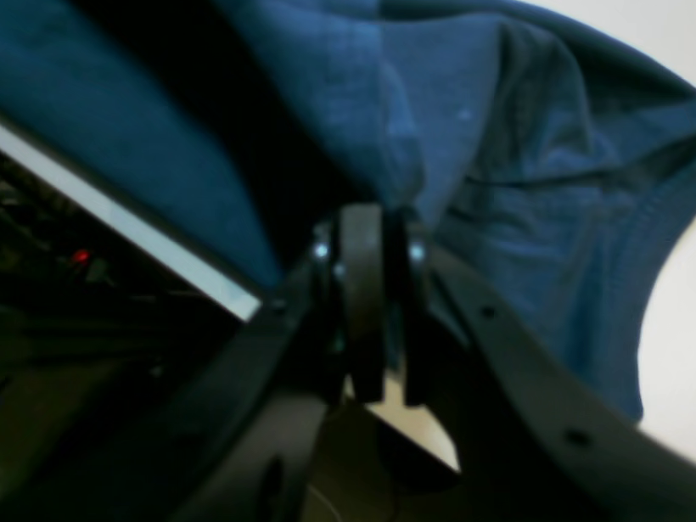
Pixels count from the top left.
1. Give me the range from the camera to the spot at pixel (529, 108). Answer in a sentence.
Along the camera's viewing axis, the spot at pixel (529, 108) is 0.22 metres out.
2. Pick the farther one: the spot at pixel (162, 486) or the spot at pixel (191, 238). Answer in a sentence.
Depth comparison of the spot at pixel (162, 486) and the spot at pixel (191, 238): the farther is the spot at pixel (191, 238).
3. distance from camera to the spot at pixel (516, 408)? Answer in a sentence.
In camera coordinates, the spot at pixel (516, 408) has a depth of 0.06 metres.
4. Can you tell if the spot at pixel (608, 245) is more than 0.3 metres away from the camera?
no
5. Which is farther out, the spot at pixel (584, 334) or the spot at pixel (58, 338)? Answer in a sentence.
Of the spot at pixel (584, 334) and the spot at pixel (58, 338), the one with the larger depth is the spot at pixel (58, 338).
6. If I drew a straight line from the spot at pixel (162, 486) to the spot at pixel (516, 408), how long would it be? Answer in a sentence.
Measured in 3D, the distance from the spot at pixel (162, 486) to the spot at pixel (516, 408) is 0.04 metres.
